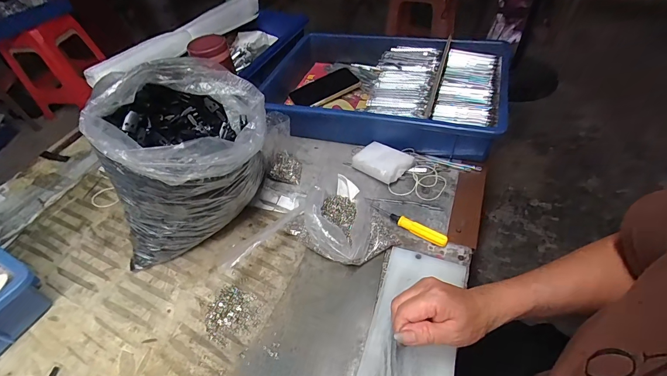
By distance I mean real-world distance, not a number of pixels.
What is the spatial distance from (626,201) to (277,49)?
118.2 cm

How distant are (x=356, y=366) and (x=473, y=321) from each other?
0.133m

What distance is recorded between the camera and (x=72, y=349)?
0.396 metres

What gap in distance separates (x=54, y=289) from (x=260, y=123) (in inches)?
14.50

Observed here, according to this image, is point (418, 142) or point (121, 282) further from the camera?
point (418, 142)

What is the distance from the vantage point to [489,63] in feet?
1.963

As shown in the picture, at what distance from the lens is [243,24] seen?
2.636 feet

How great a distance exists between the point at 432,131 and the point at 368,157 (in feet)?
0.338

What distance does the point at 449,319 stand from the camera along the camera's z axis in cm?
31.3

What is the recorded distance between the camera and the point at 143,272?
1.502 ft

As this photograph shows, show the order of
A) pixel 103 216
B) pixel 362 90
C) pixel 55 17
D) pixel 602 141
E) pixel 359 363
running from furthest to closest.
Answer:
1. pixel 55 17
2. pixel 602 141
3. pixel 362 90
4. pixel 103 216
5. pixel 359 363

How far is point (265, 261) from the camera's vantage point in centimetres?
45.5

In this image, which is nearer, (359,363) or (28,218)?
(359,363)

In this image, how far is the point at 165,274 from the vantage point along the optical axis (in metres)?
0.455

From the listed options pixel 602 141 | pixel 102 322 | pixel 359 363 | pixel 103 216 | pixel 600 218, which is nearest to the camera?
pixel 359 363

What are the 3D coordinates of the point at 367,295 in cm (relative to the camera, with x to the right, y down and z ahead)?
(4.2, 13.3, 40.7)

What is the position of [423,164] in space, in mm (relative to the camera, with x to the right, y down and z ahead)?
(146, -38, 534)

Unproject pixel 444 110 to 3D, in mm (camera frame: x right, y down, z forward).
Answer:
(182, -126, 534)

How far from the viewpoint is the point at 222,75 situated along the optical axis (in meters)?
0.416

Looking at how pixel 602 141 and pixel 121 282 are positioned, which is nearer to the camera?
pixel 121 282

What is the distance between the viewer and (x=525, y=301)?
12.85 inches

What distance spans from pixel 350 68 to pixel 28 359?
2.282ft

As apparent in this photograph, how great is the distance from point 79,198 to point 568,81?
1614 millimetres
